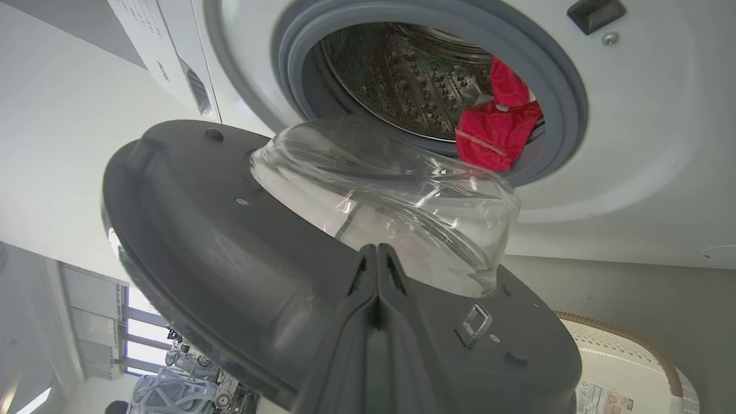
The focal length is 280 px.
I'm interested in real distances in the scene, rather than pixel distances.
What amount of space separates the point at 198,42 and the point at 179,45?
0.05m

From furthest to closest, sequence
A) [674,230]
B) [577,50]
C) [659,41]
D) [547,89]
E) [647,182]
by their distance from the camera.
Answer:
[674,230], [647,182], [547,89], [577,50], [659,41]

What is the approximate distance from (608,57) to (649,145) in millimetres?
103

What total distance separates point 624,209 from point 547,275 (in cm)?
35.2

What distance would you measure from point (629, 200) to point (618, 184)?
3.3cm

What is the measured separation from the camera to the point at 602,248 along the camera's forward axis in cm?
41.4

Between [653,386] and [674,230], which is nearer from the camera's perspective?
[674,230]

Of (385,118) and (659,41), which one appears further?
(385,118)

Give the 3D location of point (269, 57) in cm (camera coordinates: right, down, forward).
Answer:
(-9.9, -15.8, 29.6)

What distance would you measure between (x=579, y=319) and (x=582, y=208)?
17.4 cm

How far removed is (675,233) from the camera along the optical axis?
0.29 m

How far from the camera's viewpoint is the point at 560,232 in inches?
16.97

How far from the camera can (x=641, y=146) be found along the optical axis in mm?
219

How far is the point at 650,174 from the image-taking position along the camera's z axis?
0.798 ft

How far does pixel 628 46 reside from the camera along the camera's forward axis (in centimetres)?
15.1

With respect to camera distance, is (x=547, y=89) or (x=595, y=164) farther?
(x=595, y=164)

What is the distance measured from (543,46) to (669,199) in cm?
22.3

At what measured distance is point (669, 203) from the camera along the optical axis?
0.26 metres

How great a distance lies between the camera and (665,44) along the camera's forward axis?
141mm

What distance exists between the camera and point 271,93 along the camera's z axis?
361 mm

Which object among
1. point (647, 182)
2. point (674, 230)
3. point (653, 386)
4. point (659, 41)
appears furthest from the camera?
point (653, 386)

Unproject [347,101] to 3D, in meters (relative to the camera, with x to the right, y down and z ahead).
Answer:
(-0.021, -0.143, 0.383)

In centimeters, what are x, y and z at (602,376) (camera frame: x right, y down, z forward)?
(39.3, 27.8, 43.6)
